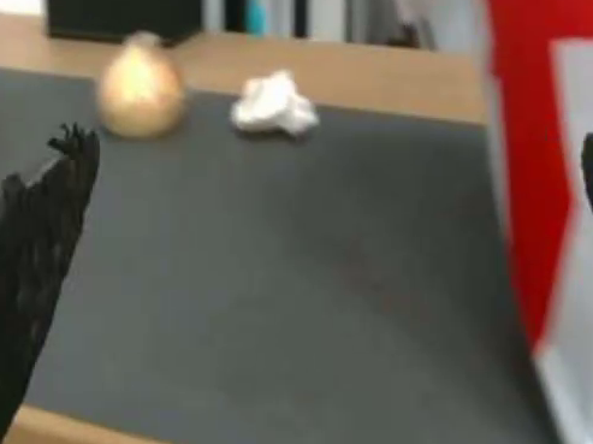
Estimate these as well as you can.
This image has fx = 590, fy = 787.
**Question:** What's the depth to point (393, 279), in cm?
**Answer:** I'd estimate 35.1 centimeters.

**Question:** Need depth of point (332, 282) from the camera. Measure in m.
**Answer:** That's 0.350 meters.

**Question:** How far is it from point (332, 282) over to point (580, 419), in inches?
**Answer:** My estimate is 6.0 inches.

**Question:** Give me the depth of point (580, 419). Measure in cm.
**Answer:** 22.6 centimeters from the camera.

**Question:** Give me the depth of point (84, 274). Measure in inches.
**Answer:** 14.2 inches.

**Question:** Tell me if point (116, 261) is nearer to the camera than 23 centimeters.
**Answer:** no

